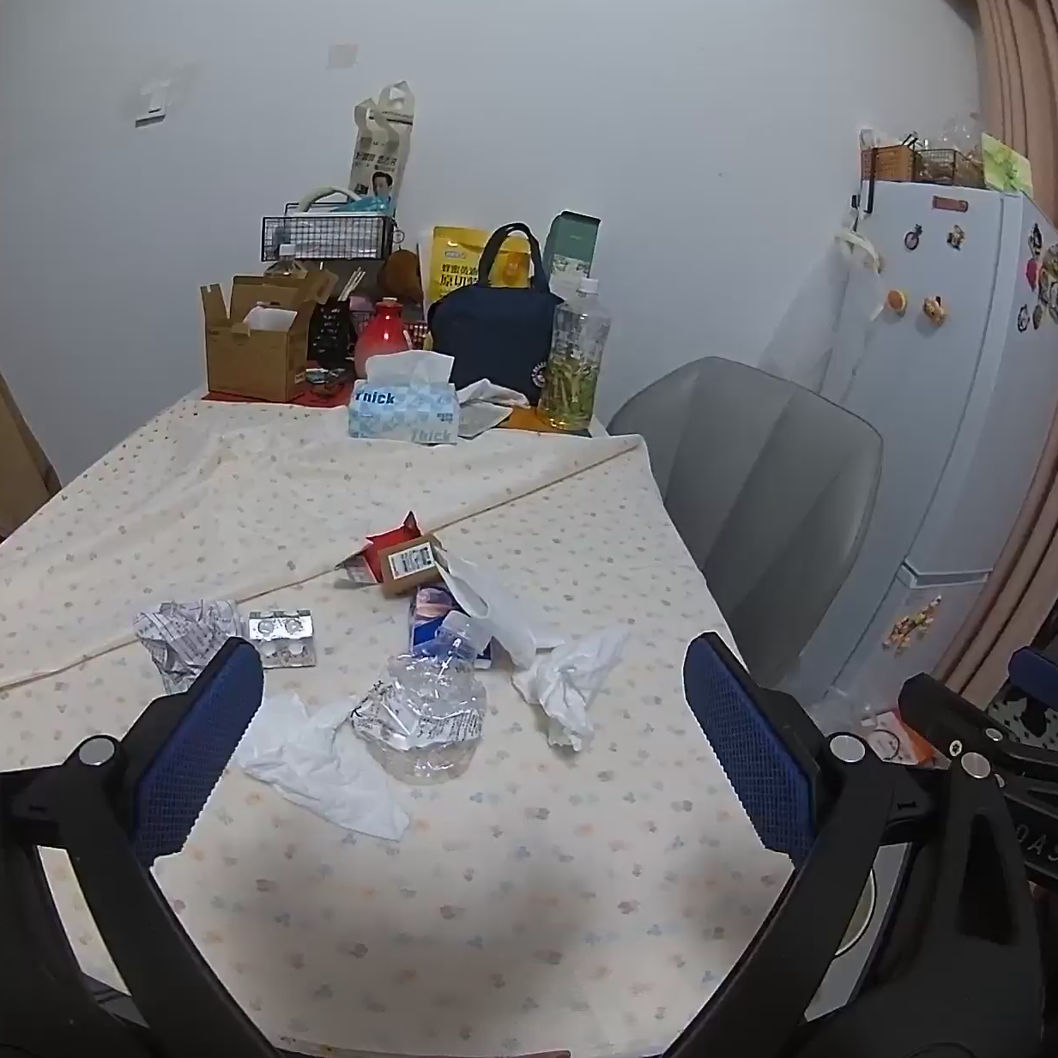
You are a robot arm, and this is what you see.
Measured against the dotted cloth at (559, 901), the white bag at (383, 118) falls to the left in the image.
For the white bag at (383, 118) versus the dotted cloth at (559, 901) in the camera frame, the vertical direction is up.
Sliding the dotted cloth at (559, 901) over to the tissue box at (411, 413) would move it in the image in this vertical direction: up.
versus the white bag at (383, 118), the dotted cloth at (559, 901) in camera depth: closer
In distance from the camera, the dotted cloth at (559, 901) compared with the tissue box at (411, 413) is closer.
